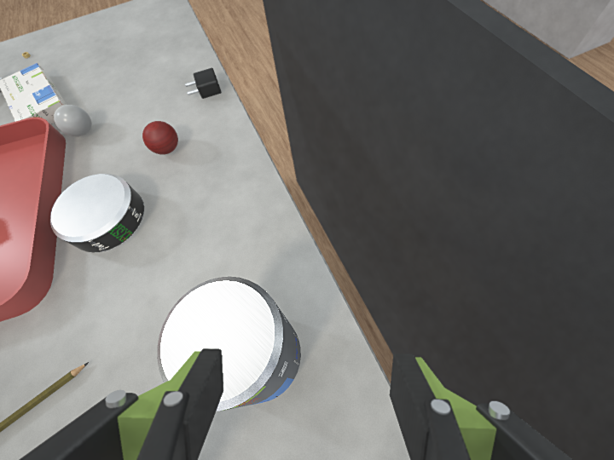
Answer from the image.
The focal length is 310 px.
In tool coordinates, the vertical delta from the gripper's pointing axis to the charger is 17.1 cm up.
Along the tool axis, the charger sits beyond the tool tip by 35.8 cm.
The move that takes the tool tip to the ball @ (159, 137), in its own frame, is 17.7 cm left, 9.6 cm up and 28.1 cm forward.
Going by the hand-eye camera, the hand must shift toward the can @ (97, 213) up.
To be level with the pencil, the gripper must still advance 12.9 cm.
With respect to the fingers, the can @ (240, 336) is located on the left.
For the jaws to reach the spot at (593, 382), they need to travel 24.3 cm right, 11.4 cm down and 13.8 cm forward.
